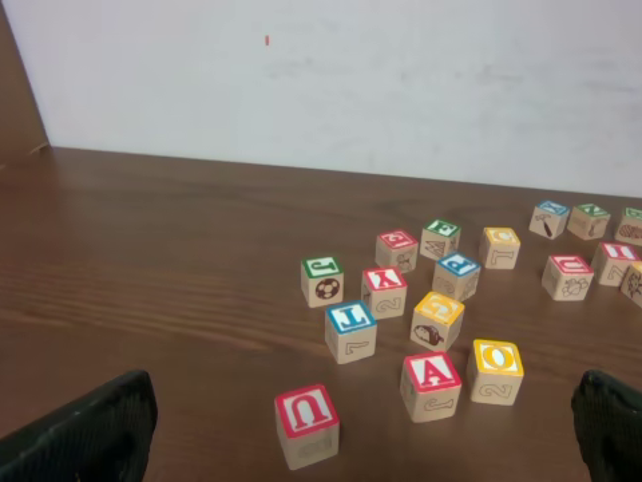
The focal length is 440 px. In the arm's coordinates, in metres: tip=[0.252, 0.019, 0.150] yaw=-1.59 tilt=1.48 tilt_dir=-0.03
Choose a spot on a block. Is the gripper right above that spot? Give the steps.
Block: at (432, 375)
Where the gripper would land: below the image
Offset right in the image ~ 0.054 m
Offset up in the image ~ 0.126 m
Image right, in the arm's axes = (cos(yaw), sin(yaw)) = (cos(-1.59), sin(-1.59)) = (-0.019, -1.000)
Image up, in the arm's axes = (-sin(yaw), cos(yaw)) = (1.000, -0.019)
Move = offset right * image right + offset up * image up = 0.054 * (-0.019, -1.000) + 0.126 * (1.000, -0.019) = (0.125, -0.056) m
Target = tip + move = (0.252, 0.019) + (0.125, -0.056) = (0.377, -0.037) m
Distance to move = sqrt(0.125**2 + (-0.056)**2) = 0.137 m
Lined up (within 0.02 m)? 0.137 >= 0.02, so no
